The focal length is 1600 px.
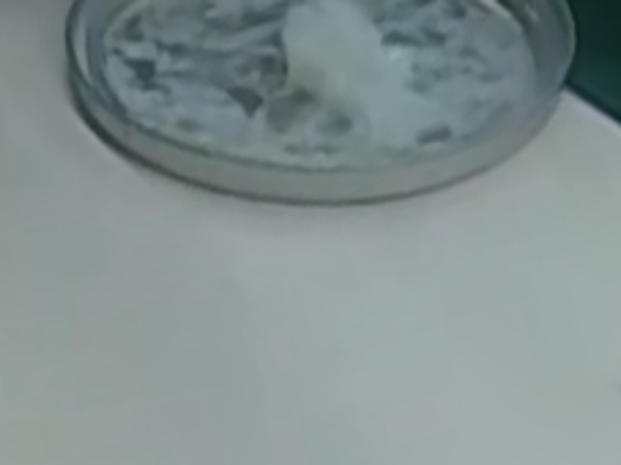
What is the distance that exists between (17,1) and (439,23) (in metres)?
0.12

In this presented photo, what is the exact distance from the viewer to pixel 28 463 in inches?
12.60

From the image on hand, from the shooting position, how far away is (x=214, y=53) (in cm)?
43.6

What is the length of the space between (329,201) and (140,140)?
48 mm

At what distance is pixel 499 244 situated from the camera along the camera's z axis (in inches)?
14.74

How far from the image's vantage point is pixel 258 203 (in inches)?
15.14

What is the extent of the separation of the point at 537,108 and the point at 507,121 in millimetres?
12

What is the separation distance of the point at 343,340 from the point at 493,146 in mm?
82

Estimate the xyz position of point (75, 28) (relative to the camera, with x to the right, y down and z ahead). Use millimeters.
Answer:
(-64, -56, 434)

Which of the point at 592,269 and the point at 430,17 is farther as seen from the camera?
the point at 430,17

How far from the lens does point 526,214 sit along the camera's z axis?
1.260 feet

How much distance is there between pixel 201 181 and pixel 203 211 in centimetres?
1.0

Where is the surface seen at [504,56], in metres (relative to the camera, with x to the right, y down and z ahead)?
(0.051, -0.047, 0.441)

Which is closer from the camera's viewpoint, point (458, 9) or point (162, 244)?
point (162, 244)

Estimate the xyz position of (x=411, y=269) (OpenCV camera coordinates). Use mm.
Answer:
(22, 8, 368)

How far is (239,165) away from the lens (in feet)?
1.29

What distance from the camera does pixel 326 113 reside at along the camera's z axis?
0.41 m

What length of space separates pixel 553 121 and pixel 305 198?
7.0 cm

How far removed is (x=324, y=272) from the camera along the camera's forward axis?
1.206 ft

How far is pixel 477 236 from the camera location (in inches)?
14.91
